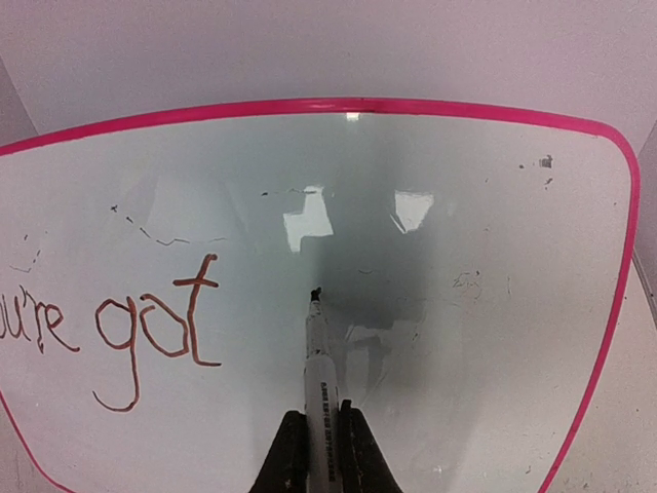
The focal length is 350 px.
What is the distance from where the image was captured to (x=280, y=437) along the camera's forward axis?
7.4cm

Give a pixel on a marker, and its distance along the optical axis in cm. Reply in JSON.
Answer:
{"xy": [316, 380], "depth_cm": 9.9}

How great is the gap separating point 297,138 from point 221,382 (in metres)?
0.12

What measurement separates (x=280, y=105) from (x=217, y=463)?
192 millimetres

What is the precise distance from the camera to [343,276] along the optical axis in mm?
138

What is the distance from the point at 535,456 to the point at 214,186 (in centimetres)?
21.8

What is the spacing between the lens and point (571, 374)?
0.449ft

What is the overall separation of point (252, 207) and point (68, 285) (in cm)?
11.8

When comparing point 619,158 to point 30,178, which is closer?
point 619,158

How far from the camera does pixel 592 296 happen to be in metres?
0.13

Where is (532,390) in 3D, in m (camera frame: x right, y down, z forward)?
(0.102, 0.070, 0.141)

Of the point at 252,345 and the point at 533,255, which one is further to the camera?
the point at 252,345

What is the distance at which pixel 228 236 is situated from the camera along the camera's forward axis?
0.458 ft

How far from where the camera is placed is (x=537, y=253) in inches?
4.97

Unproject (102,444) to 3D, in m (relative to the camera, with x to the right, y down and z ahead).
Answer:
(-0.154, 0.138, 0.187)

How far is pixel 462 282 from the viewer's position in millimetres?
133

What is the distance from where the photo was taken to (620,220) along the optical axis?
117 millimetres
